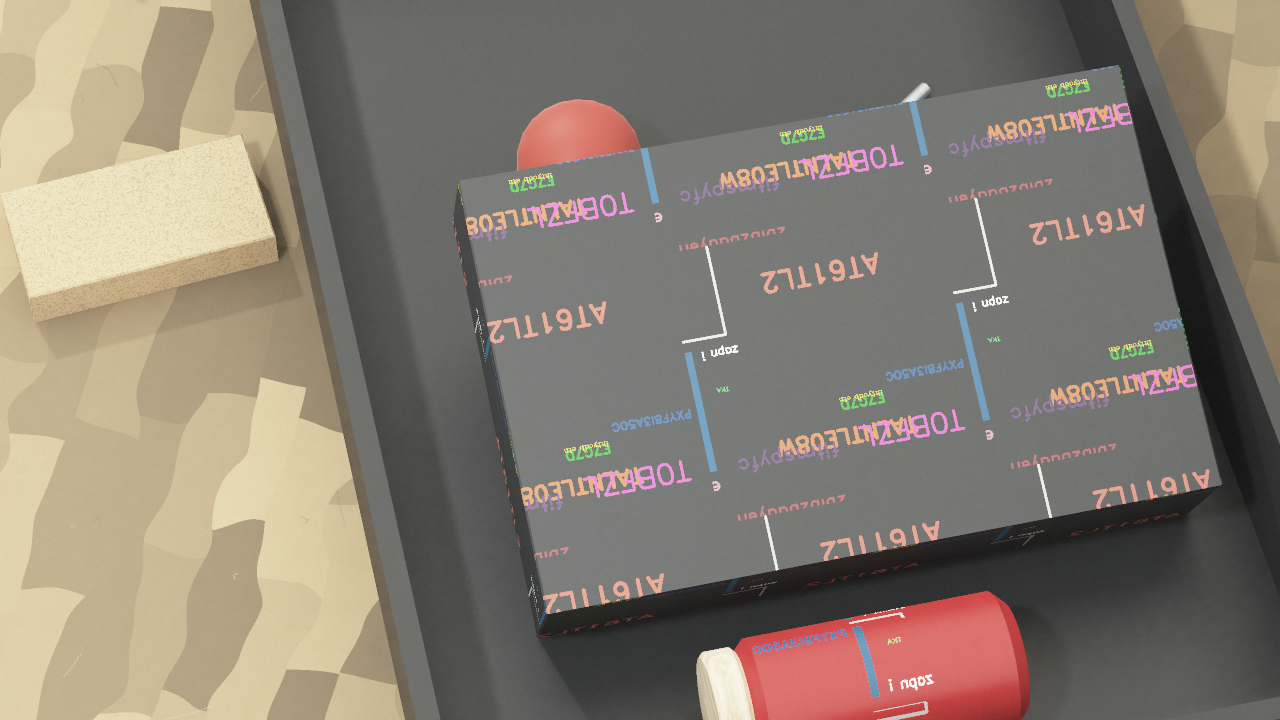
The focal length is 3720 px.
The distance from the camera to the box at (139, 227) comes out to one hundred seventy-three centimetres.
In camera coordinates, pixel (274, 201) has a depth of one hundred seventy-seven centimetres.
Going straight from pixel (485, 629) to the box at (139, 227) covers twenty-six centimetres.
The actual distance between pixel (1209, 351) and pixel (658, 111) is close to twenty-nine centimetres.
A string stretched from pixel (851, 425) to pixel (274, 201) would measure thirty-three centimetres.
